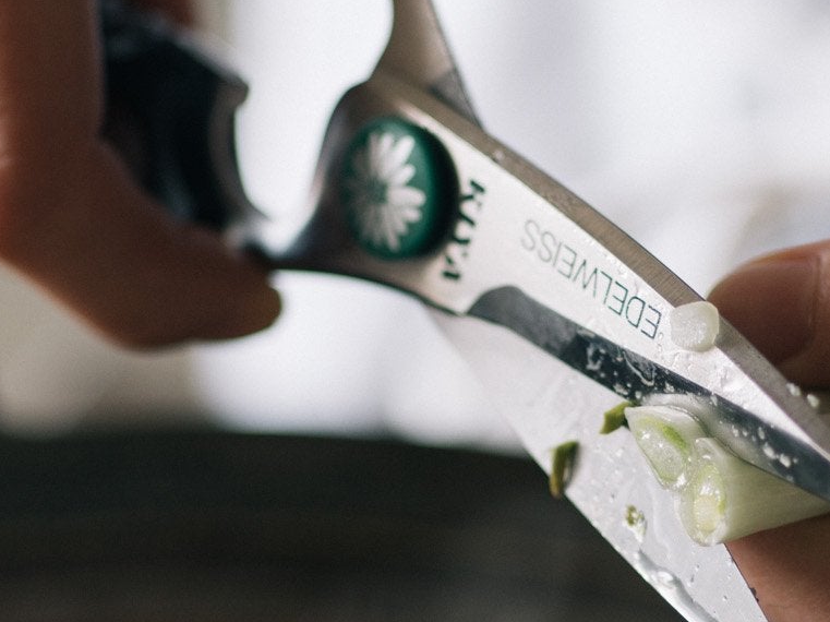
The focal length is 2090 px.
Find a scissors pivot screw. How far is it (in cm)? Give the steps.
Pixel: (395, 189)
Opposite edges: (386, 115), (404, 259)
Span in pixels = sqrt((404 - 386)**2 + (259 - 115)**2) = 145 px
True span ~ 1.9 cm
Distance from the camera = focal length * true span / span in pixels = 2090 * 1.9 / 145 = 27.4 cm
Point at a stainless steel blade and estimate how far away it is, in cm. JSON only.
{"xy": [626, 501], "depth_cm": 24.8}
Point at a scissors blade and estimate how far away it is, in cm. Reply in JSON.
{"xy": [572, 291], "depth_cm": 24.9}
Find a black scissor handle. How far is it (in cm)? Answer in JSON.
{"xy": [170, 112], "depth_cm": 31.9}
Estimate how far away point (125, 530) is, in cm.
37.4
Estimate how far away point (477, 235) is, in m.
0.27
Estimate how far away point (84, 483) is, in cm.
37.6
